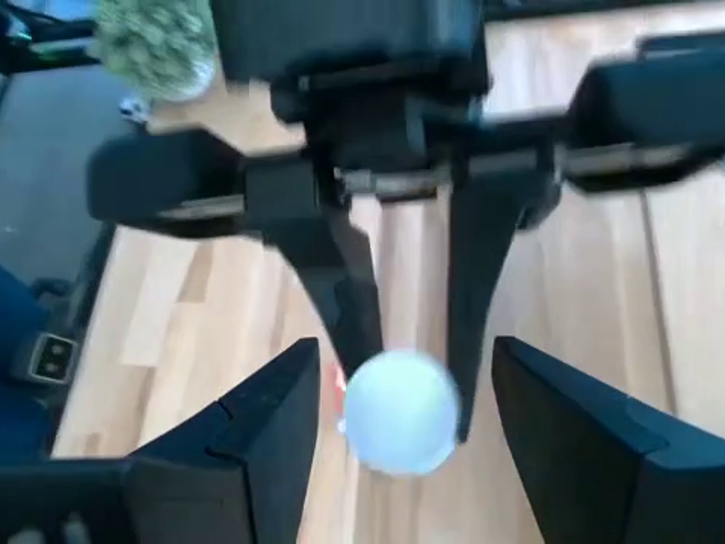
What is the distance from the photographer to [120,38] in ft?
1.728

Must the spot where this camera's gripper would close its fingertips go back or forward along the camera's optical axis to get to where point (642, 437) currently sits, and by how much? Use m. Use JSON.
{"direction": "back", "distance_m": 0.046}

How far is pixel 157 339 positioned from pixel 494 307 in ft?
1.124

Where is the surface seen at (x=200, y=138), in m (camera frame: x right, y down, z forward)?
(-0.050, -0.041, 0.151)

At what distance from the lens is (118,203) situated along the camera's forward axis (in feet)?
0.487

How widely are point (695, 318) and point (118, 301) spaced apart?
52.8cm

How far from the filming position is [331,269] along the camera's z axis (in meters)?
0.160

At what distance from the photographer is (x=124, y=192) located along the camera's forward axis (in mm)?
148

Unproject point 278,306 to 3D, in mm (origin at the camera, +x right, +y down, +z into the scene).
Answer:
(-84, 34, 496)

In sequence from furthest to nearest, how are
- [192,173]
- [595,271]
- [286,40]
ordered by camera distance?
[595,271]
[192,173]
[286,40]

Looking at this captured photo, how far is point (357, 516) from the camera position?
1.340ft

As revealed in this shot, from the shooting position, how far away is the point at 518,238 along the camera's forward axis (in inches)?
18.51

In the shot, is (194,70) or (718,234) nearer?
(718,234)

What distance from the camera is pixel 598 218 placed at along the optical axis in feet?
1.513

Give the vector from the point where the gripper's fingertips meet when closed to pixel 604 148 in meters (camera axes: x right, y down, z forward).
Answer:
(0.058, -0.054, 0.031)

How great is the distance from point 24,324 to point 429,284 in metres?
0.404

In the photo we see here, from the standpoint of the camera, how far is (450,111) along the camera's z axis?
0.147 metres

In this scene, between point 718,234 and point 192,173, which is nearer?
point 192,173

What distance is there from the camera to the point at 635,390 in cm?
40.1

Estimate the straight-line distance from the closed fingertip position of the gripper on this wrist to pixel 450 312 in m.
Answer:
0.048

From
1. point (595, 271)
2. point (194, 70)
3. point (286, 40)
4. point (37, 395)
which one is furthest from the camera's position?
point (194, 70)

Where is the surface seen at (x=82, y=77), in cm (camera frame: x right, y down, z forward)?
(-113.5, -78.7, 197.7)

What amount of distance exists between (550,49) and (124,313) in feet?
1.819

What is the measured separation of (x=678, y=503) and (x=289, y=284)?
46.3 centimetres

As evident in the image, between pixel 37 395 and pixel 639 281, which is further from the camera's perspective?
pixel 37 395

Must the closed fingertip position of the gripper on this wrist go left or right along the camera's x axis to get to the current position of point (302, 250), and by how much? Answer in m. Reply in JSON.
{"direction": "left", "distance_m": 0.031}
